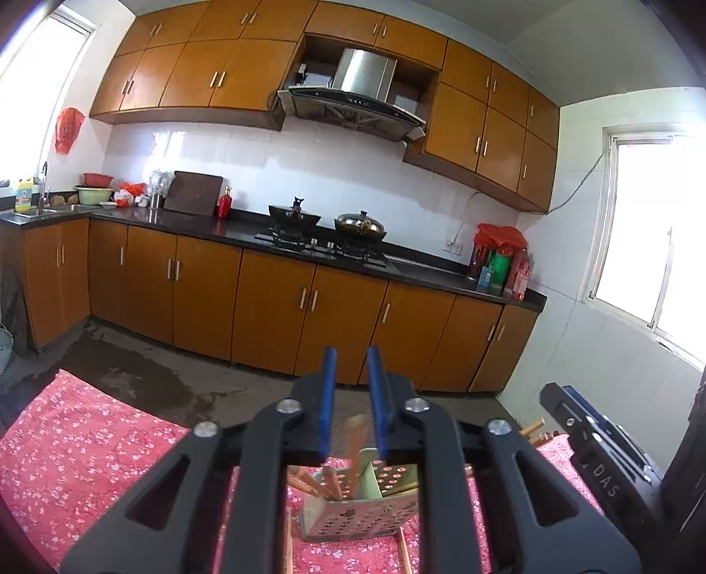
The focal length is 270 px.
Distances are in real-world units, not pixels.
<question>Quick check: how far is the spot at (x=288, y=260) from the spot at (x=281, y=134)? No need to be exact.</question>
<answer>1.0 metres</answer>
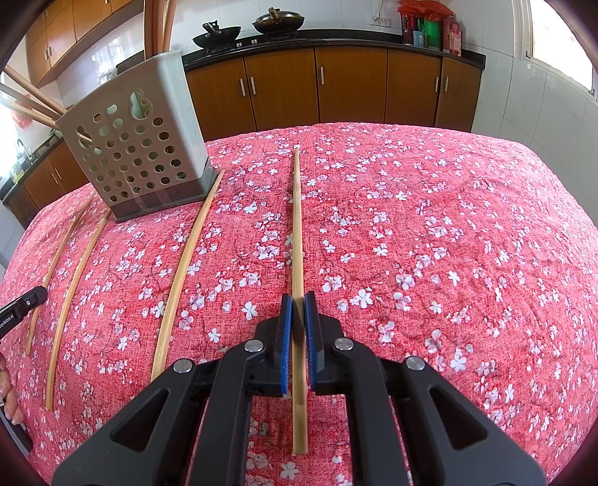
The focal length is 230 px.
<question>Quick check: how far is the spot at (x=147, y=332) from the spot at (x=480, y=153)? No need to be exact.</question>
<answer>0.4 metres</answer>
